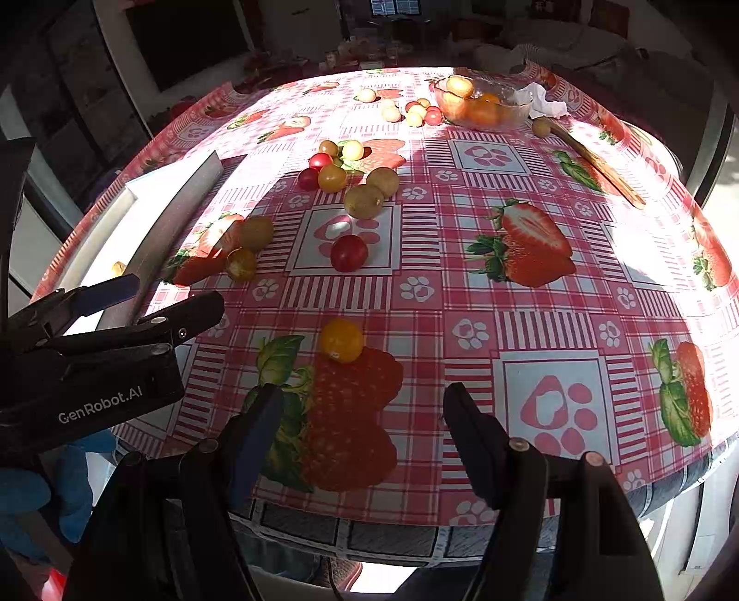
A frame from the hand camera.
Depth comparison between the spot at [324, 353] and the spot at [563, 223]: which is farther? spot at [563, 223]
Camera-to-spot at [553, 409] range? Report lengths in mm. 112
Find which of the table at [554, 324] and the spot at [261, 430] lies farther from the camera. table at [554, 324]
How far from the camera would you say the spot at [292, 427] is? Report lengths in mm. 129
How far away does the spot at [318, 391] sit from the point where this was shot? Report lengths in mm. 138
If I'm looking through this camera, how far away is the spot at [417, 338]? Report lengths in mm. 145
